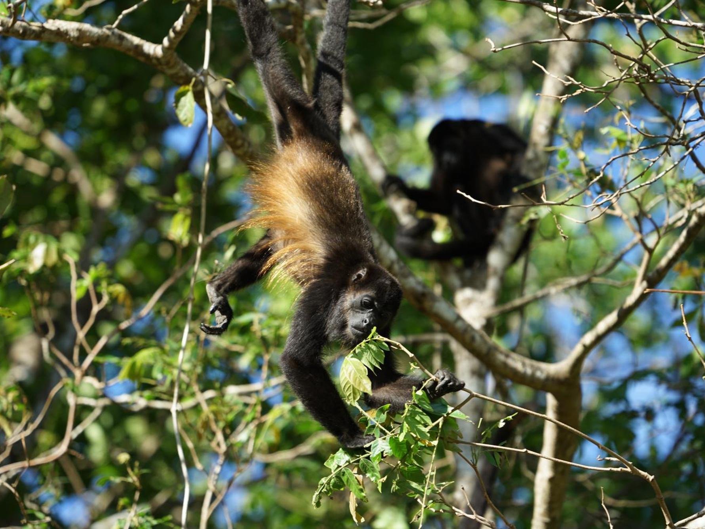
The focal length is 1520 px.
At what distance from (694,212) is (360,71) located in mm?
10018

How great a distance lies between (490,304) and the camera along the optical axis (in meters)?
11.7

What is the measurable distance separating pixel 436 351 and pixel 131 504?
3.43m

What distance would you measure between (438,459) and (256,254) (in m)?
2.21

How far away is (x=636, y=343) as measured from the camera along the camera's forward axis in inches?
578

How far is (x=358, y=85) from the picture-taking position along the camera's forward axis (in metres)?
18.4

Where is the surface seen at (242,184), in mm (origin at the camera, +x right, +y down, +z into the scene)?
(-758, -550, 10447)

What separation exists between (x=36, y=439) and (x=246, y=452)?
2.79 meters

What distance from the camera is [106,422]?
15.3 meters

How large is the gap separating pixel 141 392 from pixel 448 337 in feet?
8.37

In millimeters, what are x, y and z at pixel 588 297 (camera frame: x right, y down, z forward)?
(2761, 384, 17728)

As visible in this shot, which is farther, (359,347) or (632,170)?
(632,170)

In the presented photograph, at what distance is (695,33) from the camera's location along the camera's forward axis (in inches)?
323

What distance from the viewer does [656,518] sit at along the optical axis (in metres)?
13.4

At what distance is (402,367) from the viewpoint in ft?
33.9

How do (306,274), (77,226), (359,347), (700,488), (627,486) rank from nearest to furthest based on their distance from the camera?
(359,347) → (306,274) → (700,488) → (627,486) → (77,226)

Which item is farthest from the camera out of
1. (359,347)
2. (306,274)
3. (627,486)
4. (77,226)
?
(77,226)

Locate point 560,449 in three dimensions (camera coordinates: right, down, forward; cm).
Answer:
(123, 109, 896)

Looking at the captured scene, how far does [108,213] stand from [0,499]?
4060mm

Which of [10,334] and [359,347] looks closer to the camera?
[359,347]

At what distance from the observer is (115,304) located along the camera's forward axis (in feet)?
54.8

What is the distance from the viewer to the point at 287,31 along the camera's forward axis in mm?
9864
